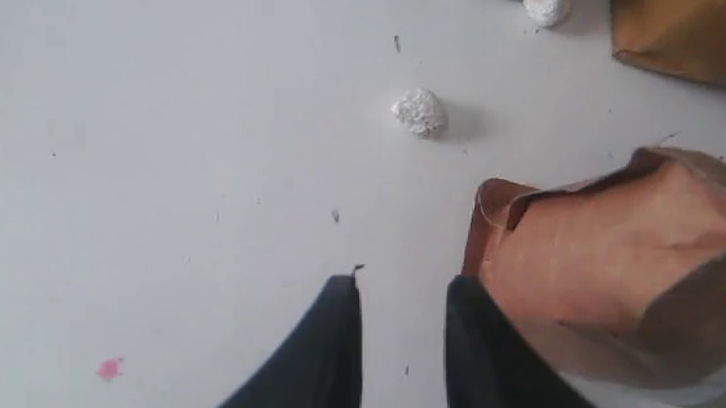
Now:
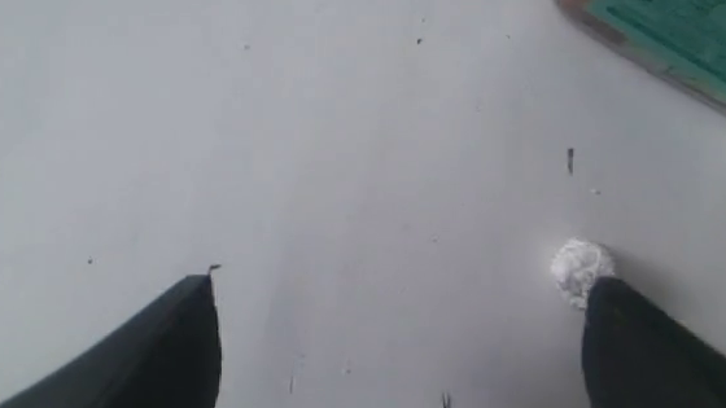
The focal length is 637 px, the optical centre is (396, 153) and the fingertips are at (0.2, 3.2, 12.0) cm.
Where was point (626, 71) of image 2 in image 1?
out of view
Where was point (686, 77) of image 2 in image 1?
out of view
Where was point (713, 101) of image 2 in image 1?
out of view
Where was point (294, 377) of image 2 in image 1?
[218, 212]
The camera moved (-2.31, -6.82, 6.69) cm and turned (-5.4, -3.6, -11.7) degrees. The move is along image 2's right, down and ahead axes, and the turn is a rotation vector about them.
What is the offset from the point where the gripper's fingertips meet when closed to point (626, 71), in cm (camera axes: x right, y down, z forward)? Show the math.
Same point in image 1: out of view, so can't triangulate
Depth by eye: about 19.5 cm
Right of the camera = (x - centre x) * depth / focal length = (626 - 396) * 19.5 / 637 = 7.0 cm
Down from the camera = (y - centre y) * depth / focal length = (71 - 153) * 19.5 / 637 = -2.5 cm
Offset = (right, down, depth) - fingertips = (7.0, -2.5, 19.5) - (0.2, 3.2, 12.0) = (6.8, -5.7, 7.5) cm
Would the fingertips close on that exact spot? no
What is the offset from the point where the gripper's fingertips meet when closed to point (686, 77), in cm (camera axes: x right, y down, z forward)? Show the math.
Same point in image 1: out of view, so can't triangulate
Depth by eye: about 18.4 cm
Right of the camera = (x - centre x) * depth / focal length = (686 - 396) * 18.4 / 637 = 8.4 cm
Down from the camera = (y - centre y) * depth / focal length = (77 - 153) * 18.4 / 637 = -2.2 cm
Offset = (right, down, depth) - fingertips = (8.4, -2.2, 18.4) - (0.2, 3.2, 12.0) = (8.2, -5.4, 6.4) cm
Would the fingertips close on that exact spot? no
